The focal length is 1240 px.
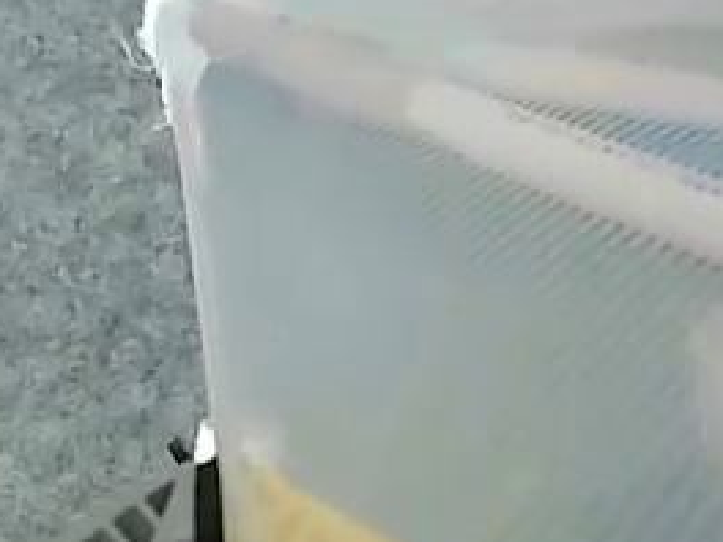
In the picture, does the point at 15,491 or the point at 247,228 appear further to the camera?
the point at 15,491

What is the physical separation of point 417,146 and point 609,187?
30 mm

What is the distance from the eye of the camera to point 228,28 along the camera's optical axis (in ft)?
0.638

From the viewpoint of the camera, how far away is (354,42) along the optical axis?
188 millimetres

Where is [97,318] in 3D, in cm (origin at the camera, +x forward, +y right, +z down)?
(24.2, -5.2, 0.9)

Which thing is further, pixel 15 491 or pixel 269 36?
pixel 15 491

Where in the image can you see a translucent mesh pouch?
[587, 324]

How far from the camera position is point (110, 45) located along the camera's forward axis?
23.2cm

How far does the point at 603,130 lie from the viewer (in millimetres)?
192

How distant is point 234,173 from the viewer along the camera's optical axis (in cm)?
18.9

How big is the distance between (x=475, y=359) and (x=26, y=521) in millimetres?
113

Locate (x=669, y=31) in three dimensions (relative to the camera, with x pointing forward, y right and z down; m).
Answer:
(0.196, 0.047, -0.037)

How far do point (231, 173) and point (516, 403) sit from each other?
55 mm

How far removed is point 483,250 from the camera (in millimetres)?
187

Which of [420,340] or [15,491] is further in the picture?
[15,491]

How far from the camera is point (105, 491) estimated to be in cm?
25.0

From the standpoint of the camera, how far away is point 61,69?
23.2cm

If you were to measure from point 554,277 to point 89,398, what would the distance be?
0.104 m
